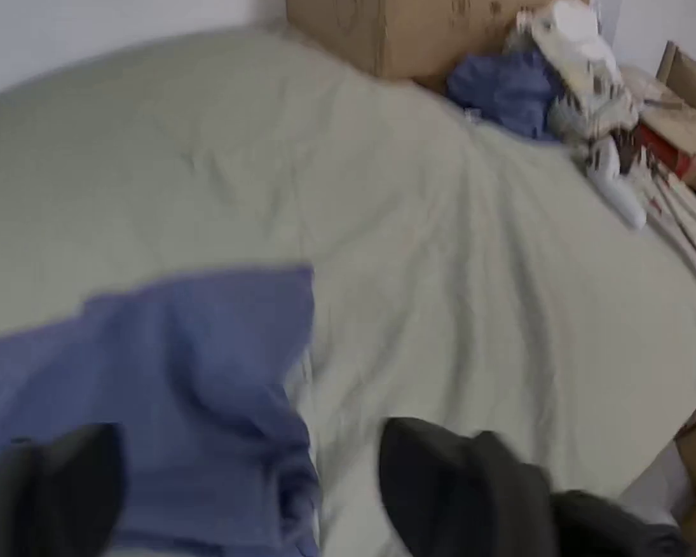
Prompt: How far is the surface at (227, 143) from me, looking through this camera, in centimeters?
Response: 38.1 cm

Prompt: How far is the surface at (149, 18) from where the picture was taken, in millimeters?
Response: 731 mm

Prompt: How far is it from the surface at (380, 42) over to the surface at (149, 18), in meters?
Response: 0.723 m

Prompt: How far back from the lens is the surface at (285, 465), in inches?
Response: 6.8 in

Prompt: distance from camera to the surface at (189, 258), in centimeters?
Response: 26.9 cm

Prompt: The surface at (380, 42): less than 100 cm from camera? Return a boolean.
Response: true

